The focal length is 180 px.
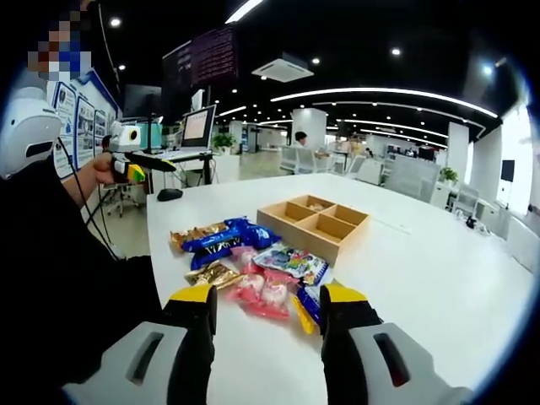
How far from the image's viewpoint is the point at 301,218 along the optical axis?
1.418ft

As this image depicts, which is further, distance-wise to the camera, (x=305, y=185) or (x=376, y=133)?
(x=376, y=133)

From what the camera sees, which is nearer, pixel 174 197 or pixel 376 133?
pixel 174 197

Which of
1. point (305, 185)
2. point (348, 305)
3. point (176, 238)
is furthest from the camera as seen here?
point (305, 185)

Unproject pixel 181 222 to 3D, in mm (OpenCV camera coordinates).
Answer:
(-218, 43, 408)

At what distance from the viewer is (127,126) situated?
27.9 centimetres

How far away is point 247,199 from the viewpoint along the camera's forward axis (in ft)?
1.977

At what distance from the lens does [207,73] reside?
26.66 inches

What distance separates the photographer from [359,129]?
16.491 feet

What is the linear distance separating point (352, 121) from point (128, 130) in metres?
6.249

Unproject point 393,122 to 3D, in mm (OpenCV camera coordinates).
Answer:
(4240, -2795, 4455)

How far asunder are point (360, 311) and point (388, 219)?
54.5 centimetres

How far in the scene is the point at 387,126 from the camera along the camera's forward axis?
461.0 centimetres

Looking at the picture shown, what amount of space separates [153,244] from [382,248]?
493mm

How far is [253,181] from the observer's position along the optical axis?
2.796ft

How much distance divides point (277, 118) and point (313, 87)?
1.616 meters

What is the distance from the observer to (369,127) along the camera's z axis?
4878 millimetres

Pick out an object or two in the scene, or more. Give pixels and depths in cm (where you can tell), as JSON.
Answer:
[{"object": "white table", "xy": [439, 278]}, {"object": "wooden tray", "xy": [316, 226], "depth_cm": 40.5}]
